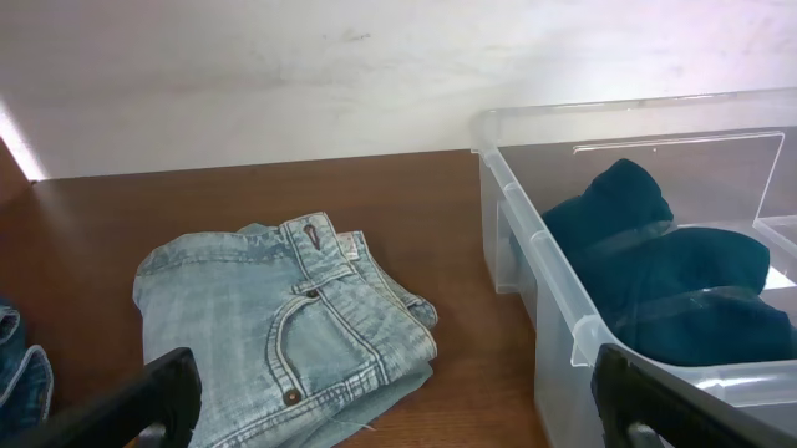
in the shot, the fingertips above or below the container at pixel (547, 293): Below
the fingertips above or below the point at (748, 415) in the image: Above
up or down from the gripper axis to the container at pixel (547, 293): Down
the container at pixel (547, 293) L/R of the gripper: Right
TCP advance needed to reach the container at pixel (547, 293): 7 centimeters
